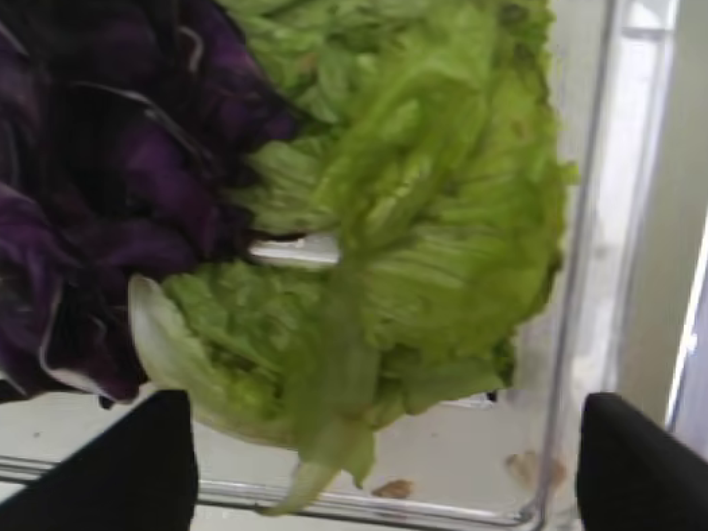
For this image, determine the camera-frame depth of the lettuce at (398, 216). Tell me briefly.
Roughly 0.166 m from the viewpoint.
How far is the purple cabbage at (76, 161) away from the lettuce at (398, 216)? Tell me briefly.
Roughly 0.081 m in a straight line.
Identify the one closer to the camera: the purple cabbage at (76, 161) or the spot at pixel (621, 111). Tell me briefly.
Should be the spot at pixel (621, 111).
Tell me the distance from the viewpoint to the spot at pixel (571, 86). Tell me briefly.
About 0.176 m.
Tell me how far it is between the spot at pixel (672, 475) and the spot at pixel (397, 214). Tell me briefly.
roughly 0.095 m
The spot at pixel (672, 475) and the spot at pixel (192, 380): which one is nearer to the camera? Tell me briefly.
The nearer one is the spot at pixel (672, 475).
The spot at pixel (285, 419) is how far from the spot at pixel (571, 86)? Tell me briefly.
Best guess: 0.118 m.
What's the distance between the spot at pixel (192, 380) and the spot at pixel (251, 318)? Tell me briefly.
Approximately 0.023 m.
